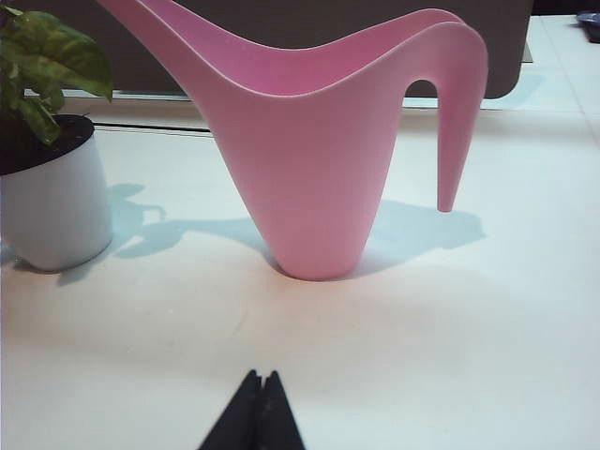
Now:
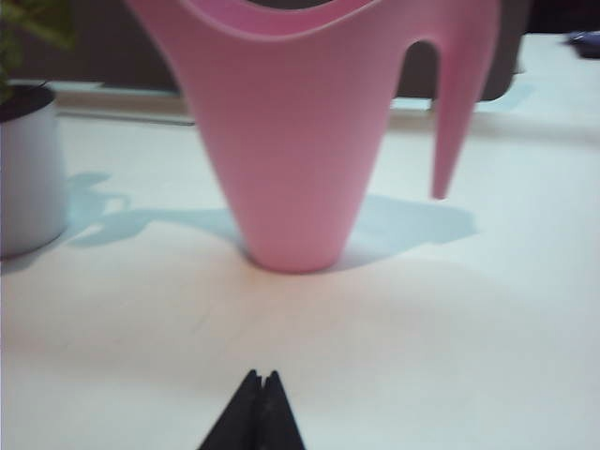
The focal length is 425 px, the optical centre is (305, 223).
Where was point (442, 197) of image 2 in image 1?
[447, 210]
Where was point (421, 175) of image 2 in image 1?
[432, 179]
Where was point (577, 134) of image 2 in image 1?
[586, 130]
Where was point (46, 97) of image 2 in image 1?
[89, 128]
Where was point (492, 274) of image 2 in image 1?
[496, 277]
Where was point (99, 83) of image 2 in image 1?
[124, 90]
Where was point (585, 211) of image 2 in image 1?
[587, 212]
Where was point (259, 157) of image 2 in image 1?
[283, 187]
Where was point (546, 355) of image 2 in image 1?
[541, 354]
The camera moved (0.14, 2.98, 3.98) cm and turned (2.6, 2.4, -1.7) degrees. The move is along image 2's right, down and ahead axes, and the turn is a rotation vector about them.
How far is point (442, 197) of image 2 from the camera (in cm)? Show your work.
Match in image 1: (447, 210)
Lens distortion: small
Corrected for the turn = (447, 210) rotated by (-2.6, -2.4, 1.7) degrees = (427, 233)
Shift in y = 233 - 197 = 36 px
Pixels from centre = 233 - 223 = 10 px
Depth = (focal length * move down - pixels from centre * move ahead) / shift = (425 * 2.98 - 10 * 3.98) / 36 = (1266.5 - 39.8) / 36 = 1226.7 / 36 = 34.1 cm
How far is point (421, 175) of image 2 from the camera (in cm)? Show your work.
Match in image 1: (432, 179)
Lens distortion: small
Corrected for the turn = (432, 179) rotated by (-2.6, -2.4, 1.7) degrees = (413, 202)
Shift in y = 202 - 175 = 27 px
Pixels from centre = 202 - 223 = -21 px
Depth = (focal length * move down - pixels from centre * move ahead) / shift = (425 * 2.98 - (-21) * 3.98) / 27 = (1266.5 - (-83.58)) / 27 = 1350.08 / 27 = 50.0 cm
